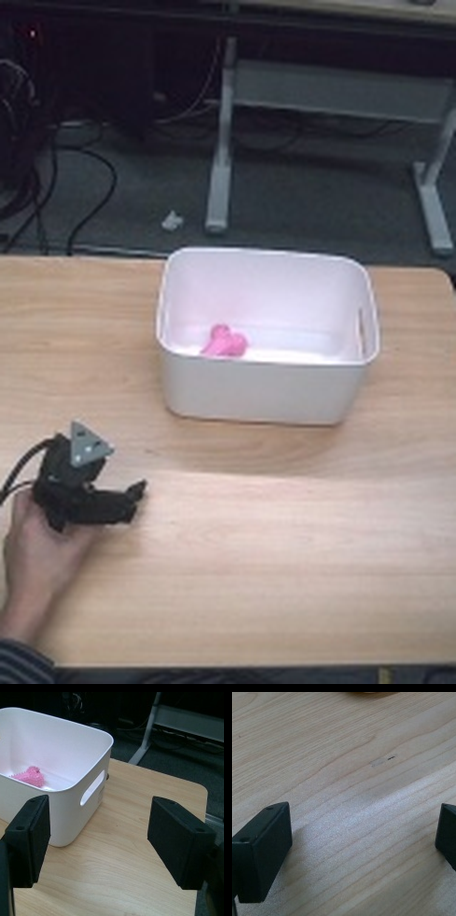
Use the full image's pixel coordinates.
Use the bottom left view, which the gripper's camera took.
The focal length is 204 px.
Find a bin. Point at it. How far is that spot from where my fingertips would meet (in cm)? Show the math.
Where the fingertips would meet: pixel (98, 815), depth ≈ 11.2 cm
Bin: pixel (25, 762), depth ≈ 50.1 cm
Ahead = object depth − fingertip depth = 50.1 − 11.2 = 38.9 cm
Right of the fingertips ≈ -15.0 cm
Down from the fingertips ≈ -10.9 cm
Total distance = √(ahead² + right² + down²) = √(38.9² + (-15.0)² + (-10.9)²) = 43.1 cm
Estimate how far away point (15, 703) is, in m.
1.23
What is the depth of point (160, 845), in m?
0.09
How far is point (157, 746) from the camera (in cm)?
182.5
